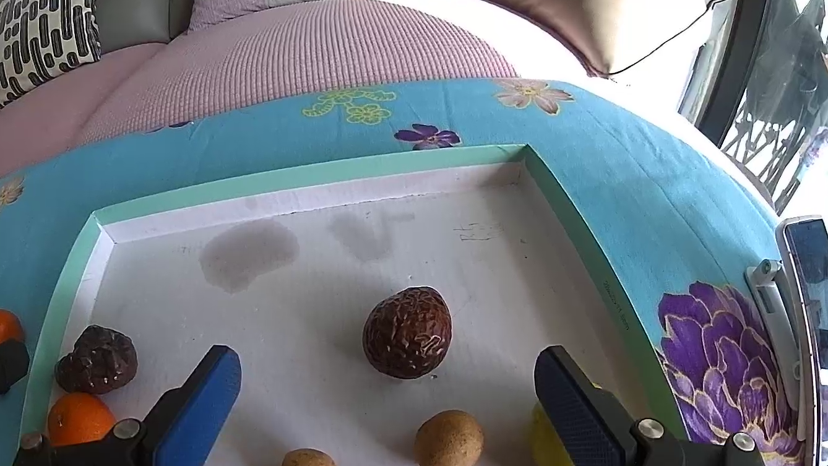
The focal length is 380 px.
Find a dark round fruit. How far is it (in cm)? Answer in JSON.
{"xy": [409, 331], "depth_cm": 14.3}
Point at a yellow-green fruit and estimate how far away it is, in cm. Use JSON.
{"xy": [549, 453], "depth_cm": 10.9}
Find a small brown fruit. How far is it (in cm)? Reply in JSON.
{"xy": [450, 440], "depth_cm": 11.9}
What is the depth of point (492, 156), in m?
0.223
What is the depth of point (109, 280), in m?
0.198
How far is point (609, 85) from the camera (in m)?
0.372
